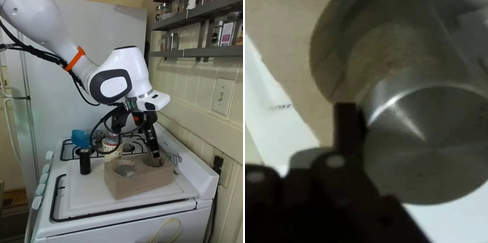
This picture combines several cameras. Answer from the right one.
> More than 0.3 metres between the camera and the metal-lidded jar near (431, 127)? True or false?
False.
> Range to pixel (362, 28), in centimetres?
About 19.8 centimetres.
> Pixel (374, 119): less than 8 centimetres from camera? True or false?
False.
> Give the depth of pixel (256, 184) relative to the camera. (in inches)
About 4.4 inches.
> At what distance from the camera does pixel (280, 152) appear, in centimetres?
About 34.0 centimetres.
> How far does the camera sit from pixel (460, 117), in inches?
About 6.0 inches.
